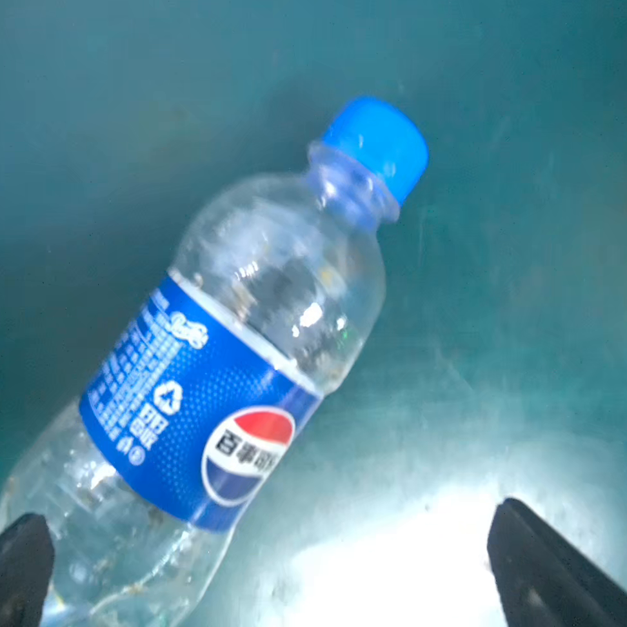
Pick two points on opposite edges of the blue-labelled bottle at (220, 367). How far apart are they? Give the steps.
Actual span: about 5.0 cm
Endpoints: (138, 313), (305, 423)
Span in the image = sqrt((305 - 138)^2 + (423 - 313)^2) = 200 px
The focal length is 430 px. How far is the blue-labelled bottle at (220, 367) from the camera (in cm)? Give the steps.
Distance = focal length * actual span / span in the image = 430 * 5.0 / 200 = 10.8 cm
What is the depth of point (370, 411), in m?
0.152
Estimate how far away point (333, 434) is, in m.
0.152
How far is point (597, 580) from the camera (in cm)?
6.7
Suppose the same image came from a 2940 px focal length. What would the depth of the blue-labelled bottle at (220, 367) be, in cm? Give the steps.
Distance = focal length * actual span / span in the image = 2940 * 5.0 / 200 = 73.5 cm
